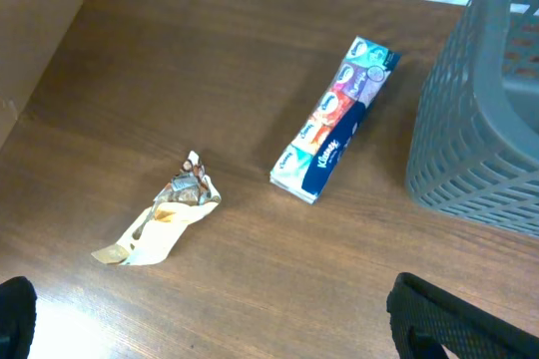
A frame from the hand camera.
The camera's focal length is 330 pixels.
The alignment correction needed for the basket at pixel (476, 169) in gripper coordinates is 214 mm to the right and 40 mm down.
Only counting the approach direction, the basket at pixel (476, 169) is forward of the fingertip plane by 182 mm.
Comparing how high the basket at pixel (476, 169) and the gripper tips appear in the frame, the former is higher.
